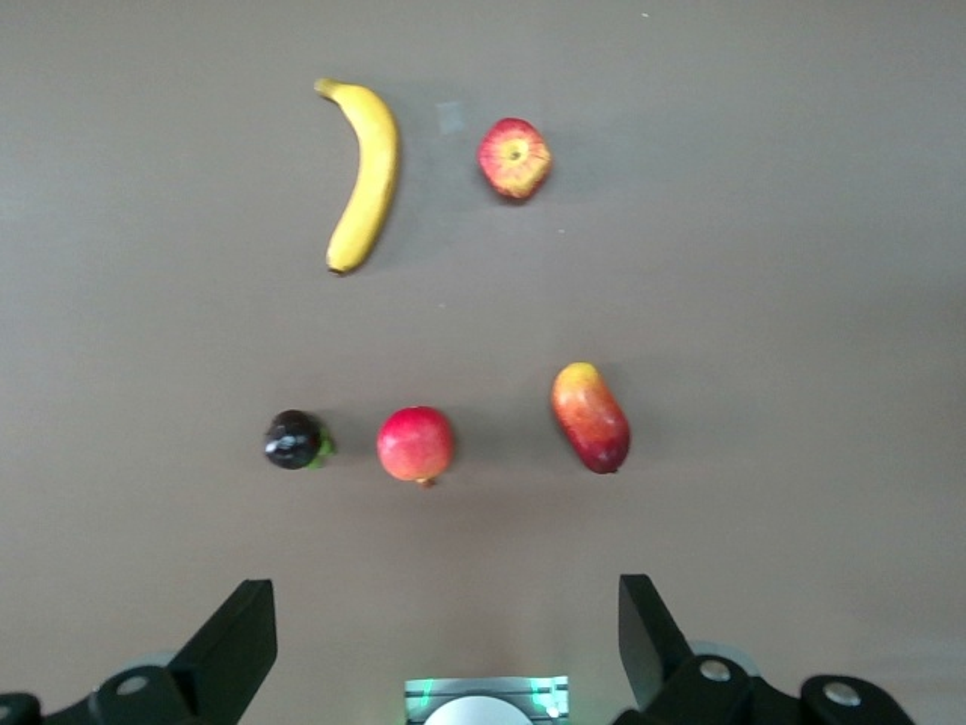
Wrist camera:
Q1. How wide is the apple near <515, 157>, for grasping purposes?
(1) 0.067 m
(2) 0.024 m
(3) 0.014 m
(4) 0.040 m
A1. (1)

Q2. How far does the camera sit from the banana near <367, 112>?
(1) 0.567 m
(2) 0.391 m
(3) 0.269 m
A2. (1)

